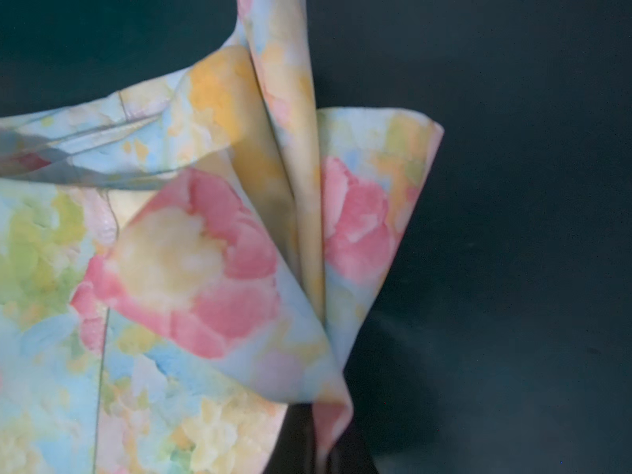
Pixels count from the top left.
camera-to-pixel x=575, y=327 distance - 4.4 in
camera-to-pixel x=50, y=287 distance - 4.7 in
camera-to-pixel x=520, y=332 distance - 4.5 in
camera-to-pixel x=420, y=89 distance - 4.4 in
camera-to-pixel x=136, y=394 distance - 4.5 in
